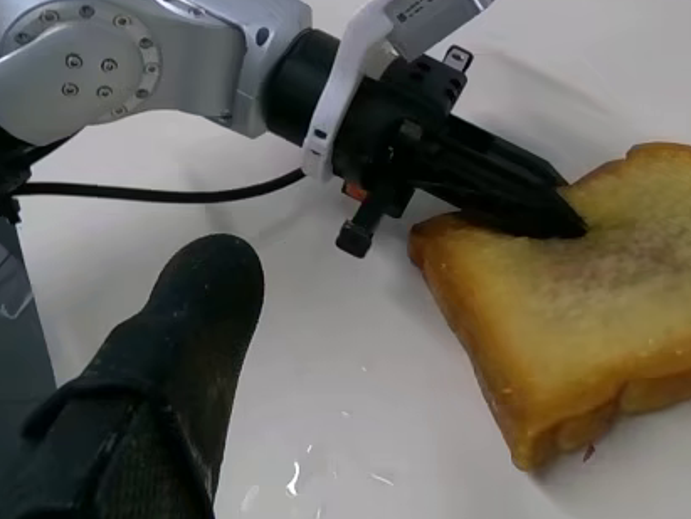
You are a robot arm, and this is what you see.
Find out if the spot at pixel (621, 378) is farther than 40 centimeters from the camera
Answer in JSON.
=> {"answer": false}
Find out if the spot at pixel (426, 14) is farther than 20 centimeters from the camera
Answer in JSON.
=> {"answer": true}
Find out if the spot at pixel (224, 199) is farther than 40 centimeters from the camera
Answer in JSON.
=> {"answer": false}
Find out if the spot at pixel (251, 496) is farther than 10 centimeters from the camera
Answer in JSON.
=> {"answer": true}
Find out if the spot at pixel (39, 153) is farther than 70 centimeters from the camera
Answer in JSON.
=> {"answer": false}
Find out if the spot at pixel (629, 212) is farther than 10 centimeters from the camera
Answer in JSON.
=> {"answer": true}
